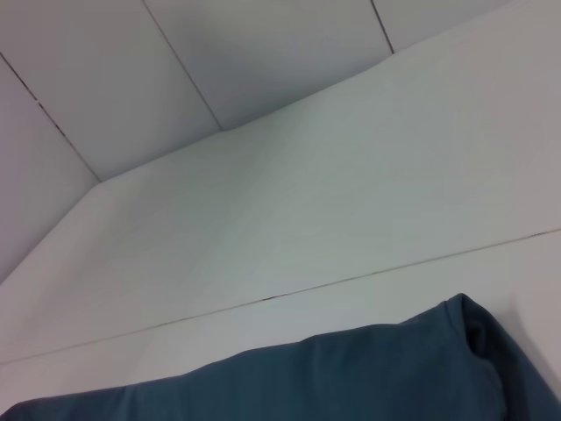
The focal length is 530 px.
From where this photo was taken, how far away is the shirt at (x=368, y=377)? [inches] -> ~14.1 inches
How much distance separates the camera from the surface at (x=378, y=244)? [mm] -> ~508 millimeters
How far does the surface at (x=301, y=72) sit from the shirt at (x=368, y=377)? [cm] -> ~73.8 centimeters
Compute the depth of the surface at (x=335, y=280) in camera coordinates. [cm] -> ~49.6 centimeters
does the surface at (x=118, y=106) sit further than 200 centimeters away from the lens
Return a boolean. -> false
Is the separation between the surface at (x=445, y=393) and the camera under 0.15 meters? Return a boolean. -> false
